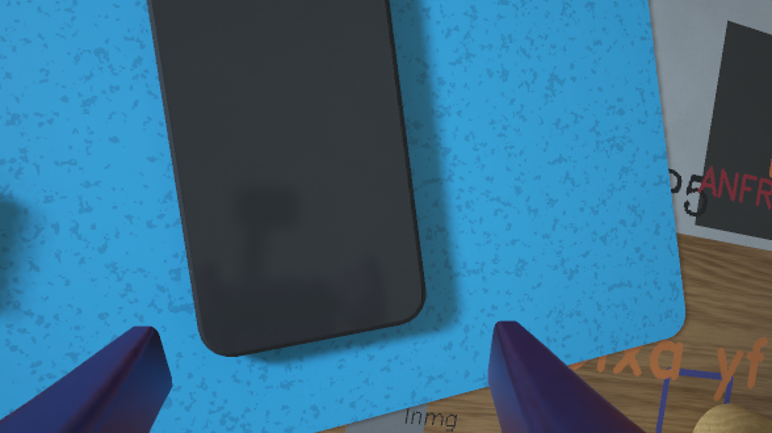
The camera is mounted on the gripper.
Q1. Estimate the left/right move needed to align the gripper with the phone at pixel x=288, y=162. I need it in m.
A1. About 0.017 m left, I think.

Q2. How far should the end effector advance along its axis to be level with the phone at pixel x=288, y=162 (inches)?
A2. About 2.7 in.

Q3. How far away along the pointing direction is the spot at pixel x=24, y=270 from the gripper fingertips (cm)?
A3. Around 4.7 cm forward.

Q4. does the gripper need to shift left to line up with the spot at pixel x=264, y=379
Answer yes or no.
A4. yes

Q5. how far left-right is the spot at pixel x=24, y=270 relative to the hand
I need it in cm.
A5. About 9.2 cm left, I think.

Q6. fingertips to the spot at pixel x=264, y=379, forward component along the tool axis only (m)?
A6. Roughly 0.042 m.

